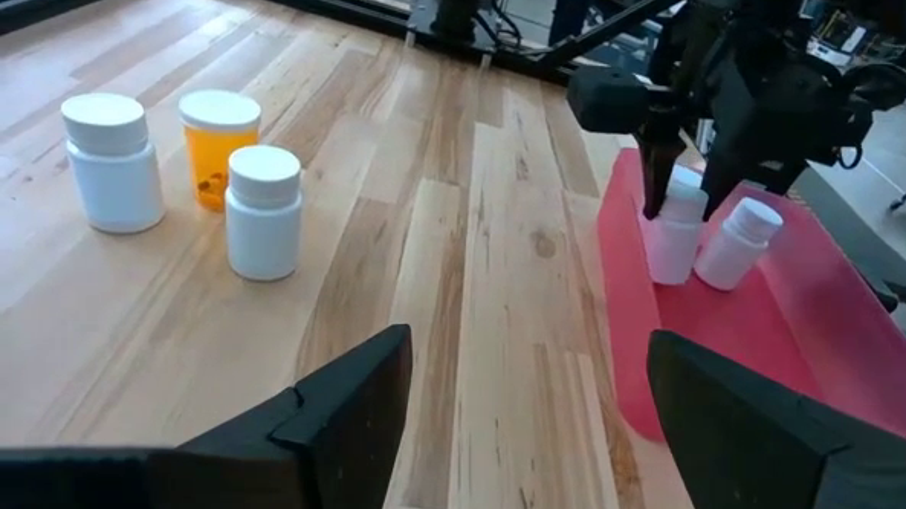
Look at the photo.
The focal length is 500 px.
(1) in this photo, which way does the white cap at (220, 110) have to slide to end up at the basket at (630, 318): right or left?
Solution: right
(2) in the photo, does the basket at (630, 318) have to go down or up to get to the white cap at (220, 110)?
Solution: up
